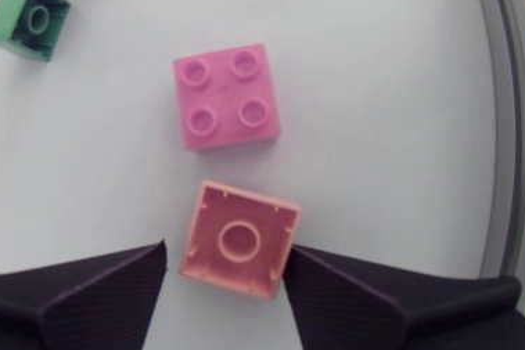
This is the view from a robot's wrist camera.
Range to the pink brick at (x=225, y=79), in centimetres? Maybe 10 centimetres.
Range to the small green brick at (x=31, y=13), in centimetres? Maybe 10 centimetres.
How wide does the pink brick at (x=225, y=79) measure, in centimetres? Looks like 3 centimetres.
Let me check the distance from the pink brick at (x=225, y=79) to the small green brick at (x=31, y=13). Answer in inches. The distance is about 4 inches.
